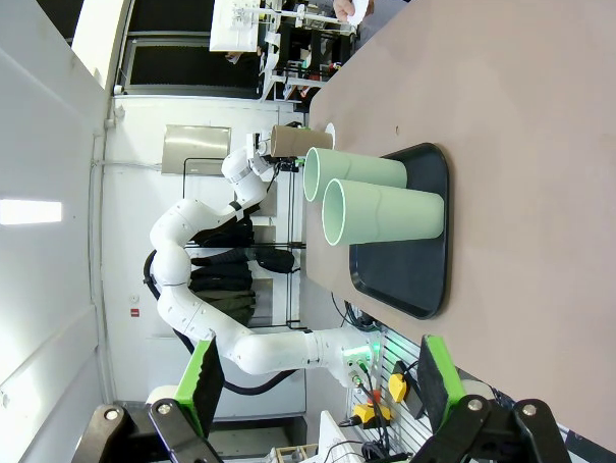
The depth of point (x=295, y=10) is 2.94 m.
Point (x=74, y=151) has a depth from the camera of 3.00 m.
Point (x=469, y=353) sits 0.43 m from the camera.
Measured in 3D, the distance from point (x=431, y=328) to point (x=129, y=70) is 4.71 m.
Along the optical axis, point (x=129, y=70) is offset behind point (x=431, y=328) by 3.43 m.
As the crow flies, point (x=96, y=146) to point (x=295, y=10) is 2.54 m.
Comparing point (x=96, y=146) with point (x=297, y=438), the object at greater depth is point (x=297, y=438).
